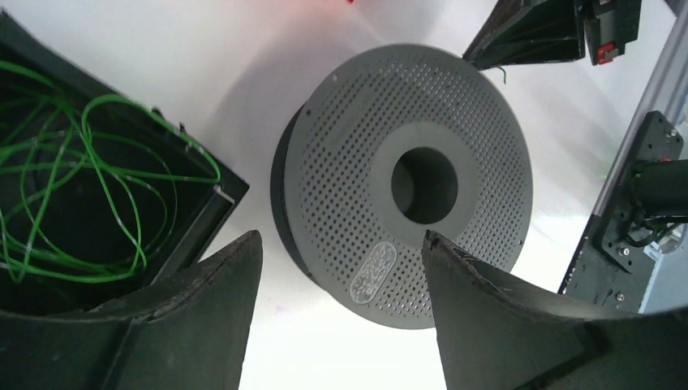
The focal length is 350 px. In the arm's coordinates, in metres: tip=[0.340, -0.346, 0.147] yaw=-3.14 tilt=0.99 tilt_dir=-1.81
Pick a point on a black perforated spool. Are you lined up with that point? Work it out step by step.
Black perforated spool: at (407, 107)
Where the gripper would land if it went straight down: (305, 233)
Gap right in the image ≈ 0.071 m
Gap up in the image ≈ 0.085 m
Image right, in the arm's axes = (cos(yaw), sin(yaw)) = (cos(-3.14), sin(-3.14)) = (-1.000, -0.002)
Image up, in the arm's axes = (-sin(yaw), cos(yaw)) = (0.002, -1.000)
Move = gap right · image right + gap up · image up = 0.071 · (-1.000, -0.002) + 0.085 · (0.002, -1.000) = (-0.071, -0.085) m
Target = tip + move = (0.340, -0.346) + (-0.071, -0.085) = (0.269, -0.431) m
Length of the move = √((-0.071)² + (-0.085)²) = 0.111 m
Lined up (within 0.02 m)? 0.111 ≥ 0.02, so no
